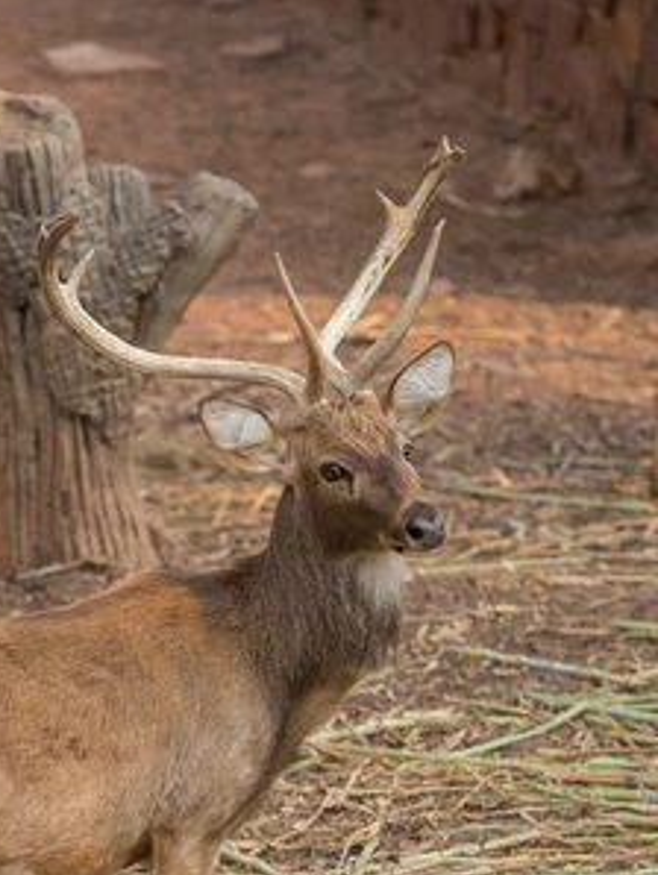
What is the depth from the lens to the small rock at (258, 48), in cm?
2893.7
